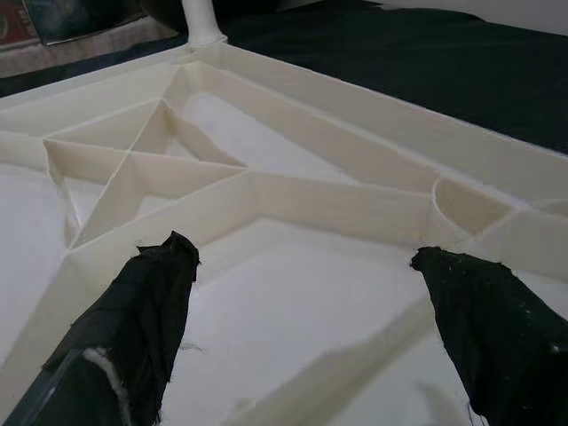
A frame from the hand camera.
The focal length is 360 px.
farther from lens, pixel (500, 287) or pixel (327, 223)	Pixel (327, 223).
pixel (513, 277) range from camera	0.07 meters.
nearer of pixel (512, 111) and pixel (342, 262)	Pixel (342, 262).
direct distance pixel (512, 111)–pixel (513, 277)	0.25 meters.
